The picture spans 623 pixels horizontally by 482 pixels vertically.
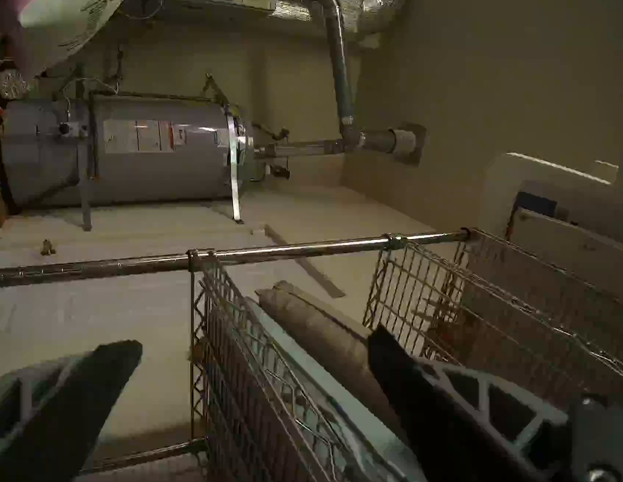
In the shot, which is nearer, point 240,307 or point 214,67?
point 240,307

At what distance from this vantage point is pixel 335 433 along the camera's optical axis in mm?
256

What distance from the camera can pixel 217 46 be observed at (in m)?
2.338

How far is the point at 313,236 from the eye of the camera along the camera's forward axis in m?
2.062

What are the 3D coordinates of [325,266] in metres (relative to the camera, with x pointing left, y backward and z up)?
(-0.074, -1.707, -0.115)

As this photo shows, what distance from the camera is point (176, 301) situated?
1.267m

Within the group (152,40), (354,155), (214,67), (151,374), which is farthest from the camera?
(354,155)

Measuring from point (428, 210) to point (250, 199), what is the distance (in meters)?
1.222

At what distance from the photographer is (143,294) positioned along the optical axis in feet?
4.194

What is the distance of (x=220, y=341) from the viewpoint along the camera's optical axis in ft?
1.643

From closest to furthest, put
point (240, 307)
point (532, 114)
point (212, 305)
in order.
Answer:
point (240, 307)
point (212, 305)
point (532, 114)

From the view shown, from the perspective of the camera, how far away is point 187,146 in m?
1.997

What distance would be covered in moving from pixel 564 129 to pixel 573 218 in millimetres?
1343

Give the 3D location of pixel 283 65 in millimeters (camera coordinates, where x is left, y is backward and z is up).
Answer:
(186, -2632, 1309)

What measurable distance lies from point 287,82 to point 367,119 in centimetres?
72.2

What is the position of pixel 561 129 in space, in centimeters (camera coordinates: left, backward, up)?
(-123.9, -173.5, 54.7)

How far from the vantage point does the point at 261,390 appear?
359 mm

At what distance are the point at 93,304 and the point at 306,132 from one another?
222.6 centimetres

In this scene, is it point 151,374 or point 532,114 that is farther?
point 532,114

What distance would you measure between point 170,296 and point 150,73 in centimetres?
166.4

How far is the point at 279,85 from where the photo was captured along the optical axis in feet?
8.773

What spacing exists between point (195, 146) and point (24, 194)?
984 millimetres

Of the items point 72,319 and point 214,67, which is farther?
point 214,67
